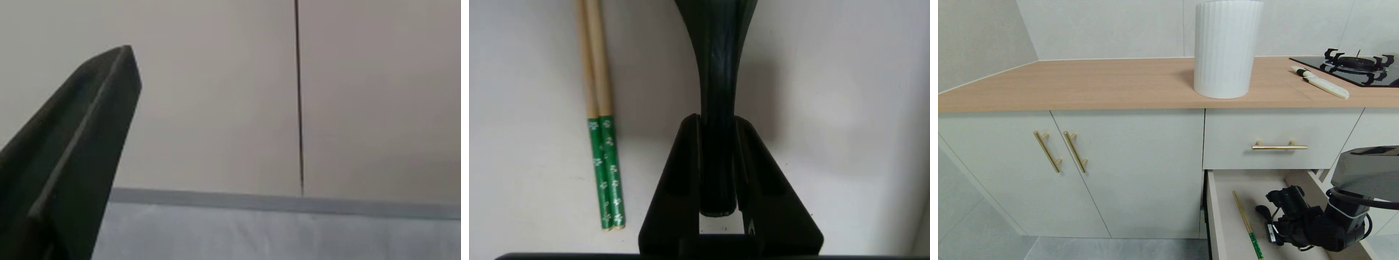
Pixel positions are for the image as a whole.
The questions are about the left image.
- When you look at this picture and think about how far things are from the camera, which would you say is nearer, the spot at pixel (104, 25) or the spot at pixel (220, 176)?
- I'd say the spot at pixel (104, 25).
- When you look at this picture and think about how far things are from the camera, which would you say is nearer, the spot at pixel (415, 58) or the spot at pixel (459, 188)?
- I'd say the spot at pixel (415, 58).
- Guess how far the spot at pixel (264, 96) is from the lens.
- It's 62.8 cm away.
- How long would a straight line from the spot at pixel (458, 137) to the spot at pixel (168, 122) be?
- approx 34.1 cm
